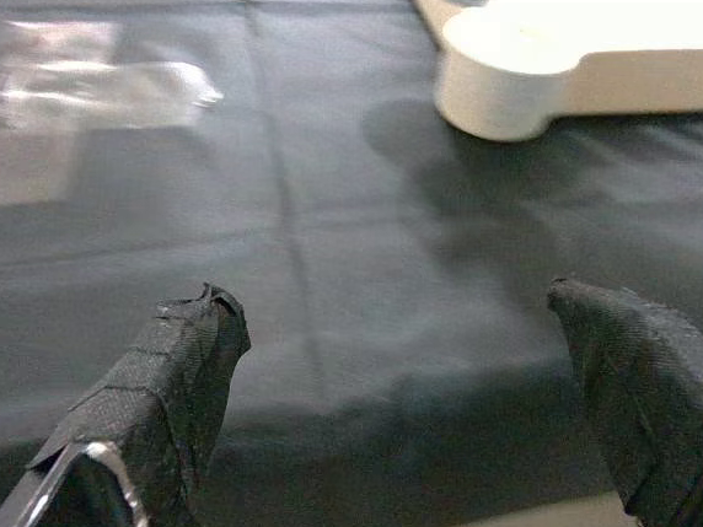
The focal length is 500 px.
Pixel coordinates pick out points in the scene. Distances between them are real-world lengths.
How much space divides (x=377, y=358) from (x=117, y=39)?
0.231 metres

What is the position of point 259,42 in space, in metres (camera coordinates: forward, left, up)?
(0.283, 0.051, 0.124)

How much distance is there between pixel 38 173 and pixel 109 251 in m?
0.055

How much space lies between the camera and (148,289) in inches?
6.51

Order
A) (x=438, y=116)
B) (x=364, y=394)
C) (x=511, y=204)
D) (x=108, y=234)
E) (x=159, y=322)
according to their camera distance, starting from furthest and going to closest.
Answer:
(x=438, y=116)
(x=511, y=204)
(x=108, y=234)
(x=364, y=394)
(x=159, y=322)

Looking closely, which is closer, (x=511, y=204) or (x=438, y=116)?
(x=511, y=204)

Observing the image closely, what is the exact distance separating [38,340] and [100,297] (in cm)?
2.0

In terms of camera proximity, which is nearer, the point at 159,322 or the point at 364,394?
the point at 159,322

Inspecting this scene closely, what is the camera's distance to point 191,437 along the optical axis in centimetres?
7.5

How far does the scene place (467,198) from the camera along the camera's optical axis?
0.209 m

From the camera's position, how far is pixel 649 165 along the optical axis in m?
0.233

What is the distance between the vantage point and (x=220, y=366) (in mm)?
87

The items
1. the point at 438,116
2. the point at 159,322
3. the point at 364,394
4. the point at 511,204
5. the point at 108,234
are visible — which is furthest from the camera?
the point at 438,116

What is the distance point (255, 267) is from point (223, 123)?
0.089 meters

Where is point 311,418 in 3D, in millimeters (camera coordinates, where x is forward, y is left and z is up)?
(149, 12, -46)

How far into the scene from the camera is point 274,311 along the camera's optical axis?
0.534 ft

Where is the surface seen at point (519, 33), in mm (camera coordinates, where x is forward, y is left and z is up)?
(237, -80, 110)

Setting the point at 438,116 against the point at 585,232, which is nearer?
the point at 585,232

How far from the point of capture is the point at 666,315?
76 mm

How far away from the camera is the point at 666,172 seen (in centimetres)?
23.0

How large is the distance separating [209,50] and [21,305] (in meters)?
0.172

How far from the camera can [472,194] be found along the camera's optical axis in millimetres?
211

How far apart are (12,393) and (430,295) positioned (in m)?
0.125
